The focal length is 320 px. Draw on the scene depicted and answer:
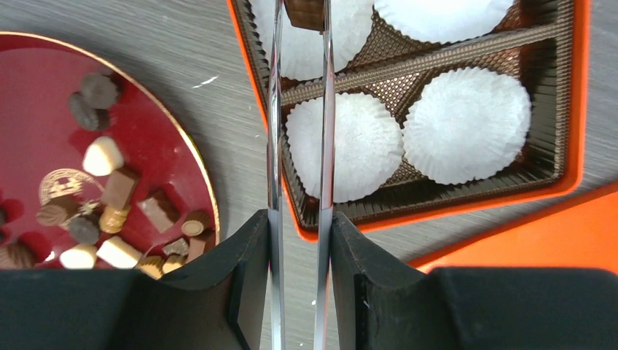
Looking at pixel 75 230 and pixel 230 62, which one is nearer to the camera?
pixel 230 62

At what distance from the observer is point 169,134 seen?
276 millimetres

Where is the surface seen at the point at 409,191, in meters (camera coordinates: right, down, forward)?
(0.085, 0.010, 0.258)

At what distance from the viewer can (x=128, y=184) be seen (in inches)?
10.93

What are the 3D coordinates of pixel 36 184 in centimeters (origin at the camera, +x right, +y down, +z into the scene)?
(-26.1, 0.6, 30.3)

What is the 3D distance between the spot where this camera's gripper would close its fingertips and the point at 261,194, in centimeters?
14.9

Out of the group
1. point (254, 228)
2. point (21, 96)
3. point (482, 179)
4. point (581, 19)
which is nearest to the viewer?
point (254, 228)

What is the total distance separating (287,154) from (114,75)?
6.30 inches

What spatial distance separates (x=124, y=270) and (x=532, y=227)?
339mm

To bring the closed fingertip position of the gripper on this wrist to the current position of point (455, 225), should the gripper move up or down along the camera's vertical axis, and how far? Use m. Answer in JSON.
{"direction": "down", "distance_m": 0.025}

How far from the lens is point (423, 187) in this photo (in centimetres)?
25.7

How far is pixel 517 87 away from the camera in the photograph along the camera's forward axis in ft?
0.74

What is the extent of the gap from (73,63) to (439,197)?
0.32m

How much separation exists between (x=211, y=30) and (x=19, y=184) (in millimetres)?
245

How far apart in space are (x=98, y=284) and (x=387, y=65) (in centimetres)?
20.7

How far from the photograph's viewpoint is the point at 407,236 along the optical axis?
0.30m

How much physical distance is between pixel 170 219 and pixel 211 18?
175mm

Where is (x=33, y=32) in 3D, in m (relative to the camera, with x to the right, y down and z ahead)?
(-0.224, -0.120, 0.257)

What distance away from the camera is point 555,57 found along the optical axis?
0.653 feet

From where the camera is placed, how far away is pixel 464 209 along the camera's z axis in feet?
0.73

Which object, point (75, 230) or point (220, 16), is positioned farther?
point (75, 230)

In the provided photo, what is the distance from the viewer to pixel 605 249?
28.6 cm

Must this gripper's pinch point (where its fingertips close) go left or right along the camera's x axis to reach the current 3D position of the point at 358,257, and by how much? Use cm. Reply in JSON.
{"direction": "right", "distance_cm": 1.8}

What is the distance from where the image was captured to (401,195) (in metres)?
0.26

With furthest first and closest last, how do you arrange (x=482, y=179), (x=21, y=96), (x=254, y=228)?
(x=21, y=96) → (x=482, y=179) → (x=254, y=228)

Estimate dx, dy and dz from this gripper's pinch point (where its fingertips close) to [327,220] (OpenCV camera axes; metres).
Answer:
(0.012, -0.001, -0.020)

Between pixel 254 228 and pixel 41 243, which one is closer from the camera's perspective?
pixel 254 228
